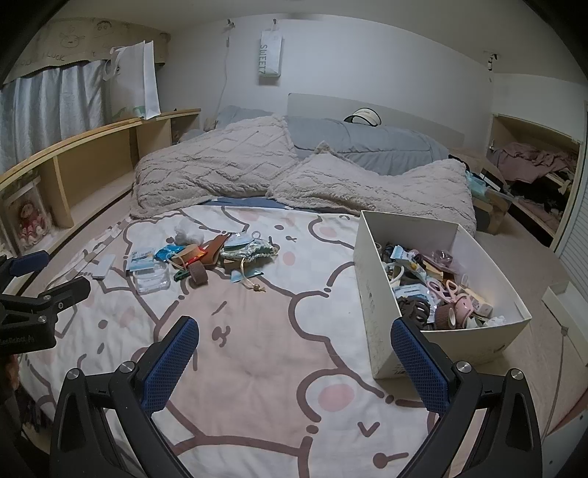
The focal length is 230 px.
Question: Say which is nearer to the lens: point 359,254 or point 431,107. Tell me briefly.
Answer: Point 359,254, by the look of it.

Question: hey which is further back, point 234,322 or point 404,433
Tell me briefly.
Answer: Point 234,322 sits farther back.

Question: What's the difference between how far point 456,108 is and how far point 481,320 is from the camera? Tell me briefly.
Answer: 66.6cm more distance.

Question: Tell me the distance from the viewpoint to point 352,145. Tell me briefly.
Answer: I'd say 90.7cm.

Question: Please estimate how far point 404,433 lies from point 456,108. Tell me briefly.
Answer: It comes to 165.3cm.

